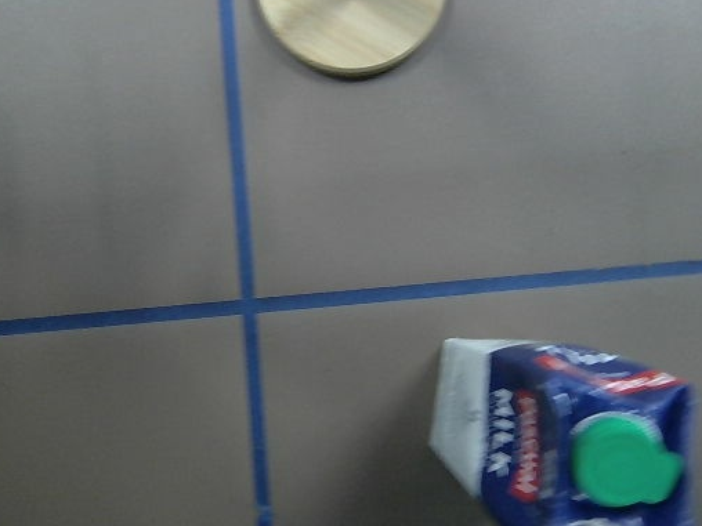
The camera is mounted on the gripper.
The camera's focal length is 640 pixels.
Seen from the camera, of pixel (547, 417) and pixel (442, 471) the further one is pixel (442, 471).
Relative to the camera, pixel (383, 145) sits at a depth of 43.1cm.
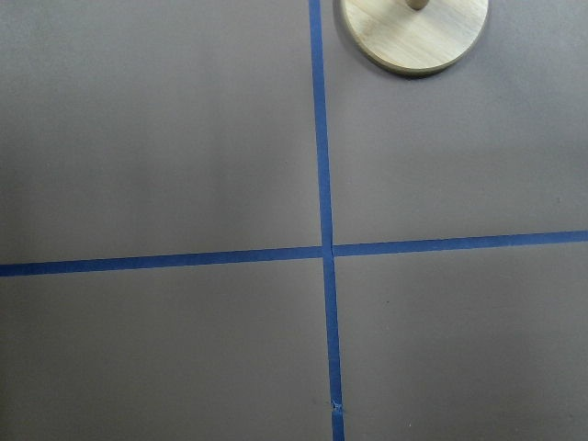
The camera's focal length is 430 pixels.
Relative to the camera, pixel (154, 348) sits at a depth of 36.0cm.
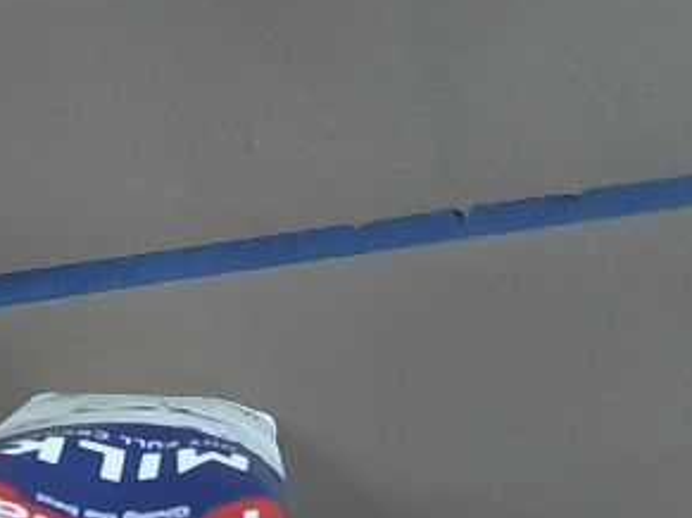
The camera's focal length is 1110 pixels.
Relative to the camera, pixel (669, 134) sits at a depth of 35.1cm.
